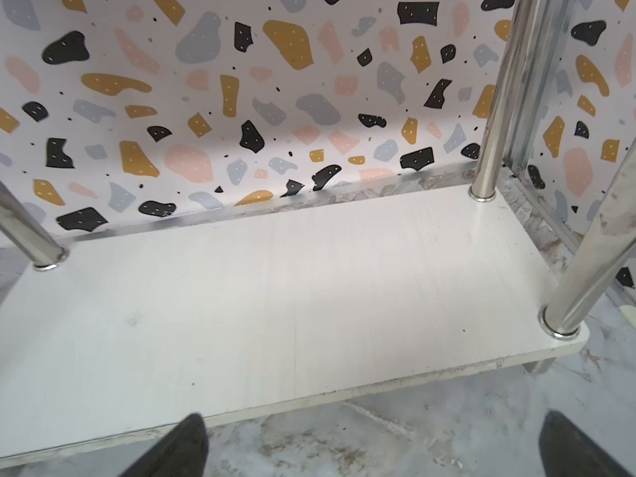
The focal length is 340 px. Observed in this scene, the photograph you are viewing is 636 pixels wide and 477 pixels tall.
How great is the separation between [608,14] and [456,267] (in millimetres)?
333

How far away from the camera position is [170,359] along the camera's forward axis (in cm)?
29.0

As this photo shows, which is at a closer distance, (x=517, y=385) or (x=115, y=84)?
(x=517, y=385)

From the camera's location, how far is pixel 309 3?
388mm

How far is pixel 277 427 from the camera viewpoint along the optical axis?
30.0cm

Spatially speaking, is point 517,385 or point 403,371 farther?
point 517,385

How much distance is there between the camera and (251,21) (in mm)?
398

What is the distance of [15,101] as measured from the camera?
0.44m

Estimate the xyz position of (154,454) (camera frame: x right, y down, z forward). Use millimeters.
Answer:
(-35, 45, 84)

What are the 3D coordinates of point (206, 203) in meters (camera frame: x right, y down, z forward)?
(-0.161, -0.049, 0.548)

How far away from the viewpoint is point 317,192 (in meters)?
0.55

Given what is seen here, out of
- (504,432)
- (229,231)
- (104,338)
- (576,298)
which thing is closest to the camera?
(576,298)

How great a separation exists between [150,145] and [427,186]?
37.4 centimetres

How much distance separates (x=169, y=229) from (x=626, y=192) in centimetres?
40.0

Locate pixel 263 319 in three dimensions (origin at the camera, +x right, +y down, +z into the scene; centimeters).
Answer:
(-4.3, 6.4, 29.9)

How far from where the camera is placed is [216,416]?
25.3 centimetres

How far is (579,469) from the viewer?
0.07 m

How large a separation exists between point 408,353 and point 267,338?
4.46 inches

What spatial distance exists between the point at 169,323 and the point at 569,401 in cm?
34.8

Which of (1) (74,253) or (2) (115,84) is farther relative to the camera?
(2) (115,84)

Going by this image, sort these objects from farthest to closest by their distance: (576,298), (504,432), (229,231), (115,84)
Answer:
(115,84), (229,231), (504,432), (576,298)

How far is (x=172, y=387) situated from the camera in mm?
274

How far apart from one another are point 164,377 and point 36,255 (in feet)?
0.65
